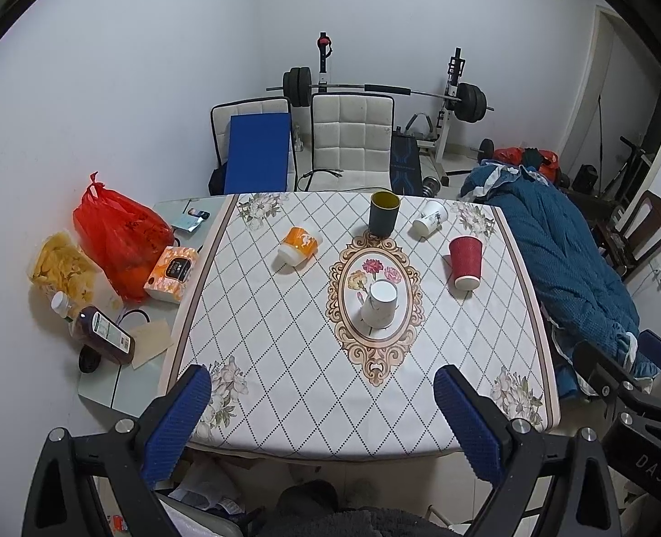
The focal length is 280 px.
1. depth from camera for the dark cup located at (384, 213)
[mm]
635 millimetres.
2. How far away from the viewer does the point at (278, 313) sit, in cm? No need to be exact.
Depth: 58 centimetres.
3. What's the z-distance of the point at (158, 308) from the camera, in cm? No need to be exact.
That's 58 centimetres.
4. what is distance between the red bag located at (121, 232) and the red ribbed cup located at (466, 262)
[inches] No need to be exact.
Straight line: 32 inches.
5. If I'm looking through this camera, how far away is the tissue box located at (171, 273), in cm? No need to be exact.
That's 58 centimetres.
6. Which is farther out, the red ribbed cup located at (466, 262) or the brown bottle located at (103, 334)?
The red ribbed cup is further away.
